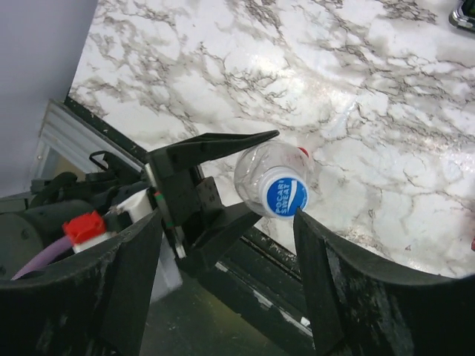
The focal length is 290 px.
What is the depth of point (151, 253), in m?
0.129
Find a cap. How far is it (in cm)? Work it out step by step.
Location: (283, 189)
Opposite edges: (283, 167), (283, 217)
Size in the image = 217 - 167 = 50 px
True size ≈ 3.1 cm
Distance = focal length * true size / size in the image = 290 * 3.1 / 50 = 18.0 cm
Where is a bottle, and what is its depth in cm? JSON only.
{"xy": [274, 170], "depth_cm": 18.1}
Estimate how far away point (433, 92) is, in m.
0.380
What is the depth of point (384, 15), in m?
0.389
